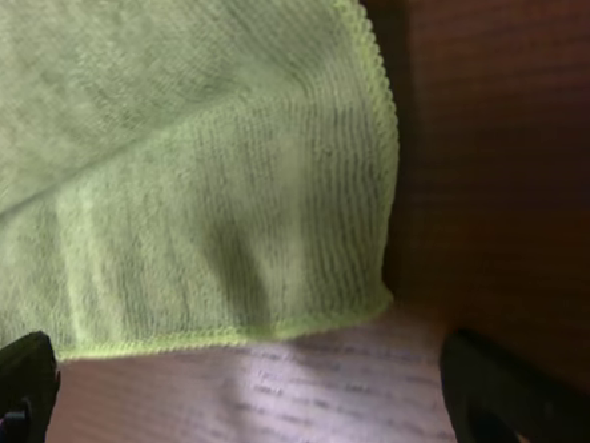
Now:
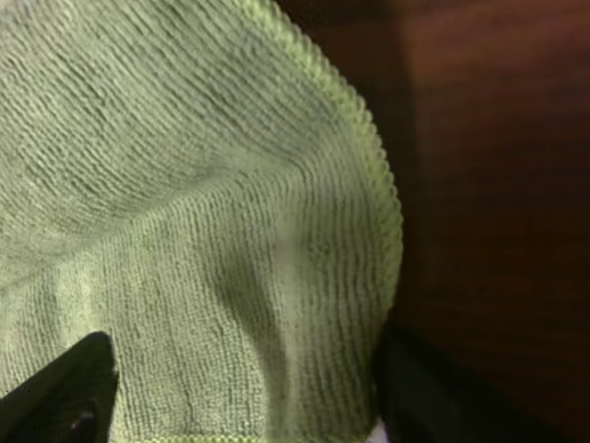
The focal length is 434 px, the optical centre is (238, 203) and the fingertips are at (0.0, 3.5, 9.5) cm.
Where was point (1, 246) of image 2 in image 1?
[13, 158]
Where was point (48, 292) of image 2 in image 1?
[49, 210]
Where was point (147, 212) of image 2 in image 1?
[153, 127]
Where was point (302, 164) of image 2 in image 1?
[304, 78]
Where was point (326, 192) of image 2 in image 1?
[327, 103]
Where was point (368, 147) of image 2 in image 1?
[366, 55]
